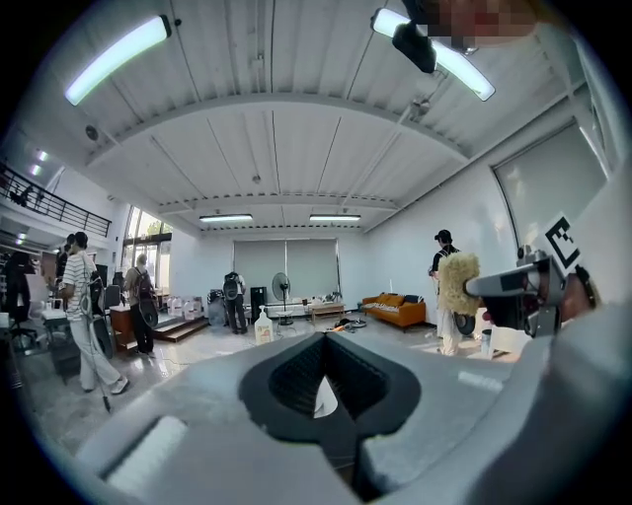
What is the true 3D distance from the point at (409, 192) to the point at (236, 282)?
4.16 m
Estimate the true distance between the point at (410, 231) and the point at (246, 232).
4.52 m
How far into the scene is the point at (410, 231), counting from the camera?
3.01 m
distance from camera to the point at (244, 246)?
4.36 m
distance camera the point at (236, 282)
2.97 m
How far away from the viewer does the point at (409, 192) sit?
2.71 m
What depth would a depth sensor at the camera report for the point at (372, 276)?
4.54 m
